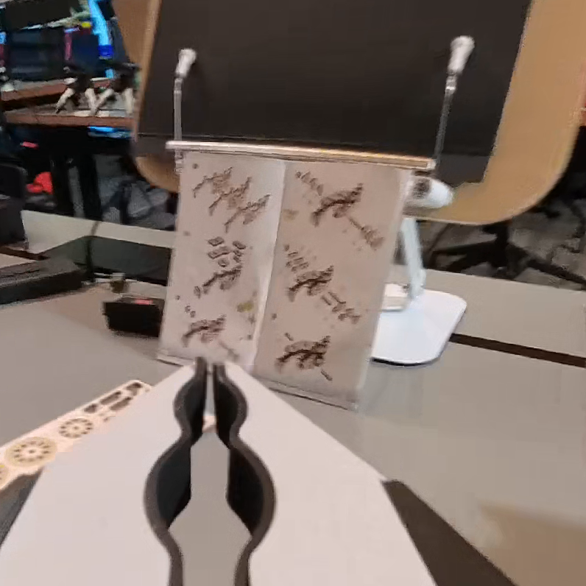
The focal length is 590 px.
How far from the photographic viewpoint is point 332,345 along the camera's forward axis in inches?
17.03

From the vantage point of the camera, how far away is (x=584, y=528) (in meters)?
0.33

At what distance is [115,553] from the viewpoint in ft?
0.24

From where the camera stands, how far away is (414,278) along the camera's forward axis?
0.56 meters

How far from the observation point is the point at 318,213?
44.7 cm

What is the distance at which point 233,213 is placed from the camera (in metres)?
0.47

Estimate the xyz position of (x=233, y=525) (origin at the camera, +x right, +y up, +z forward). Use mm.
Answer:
(-34, -132, 311)

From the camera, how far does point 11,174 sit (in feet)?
2.65

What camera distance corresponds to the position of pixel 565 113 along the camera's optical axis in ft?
1.39

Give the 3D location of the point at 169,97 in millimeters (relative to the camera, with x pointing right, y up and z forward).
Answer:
(-108, 153, 529)

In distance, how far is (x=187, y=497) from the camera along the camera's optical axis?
10.9 centimetres
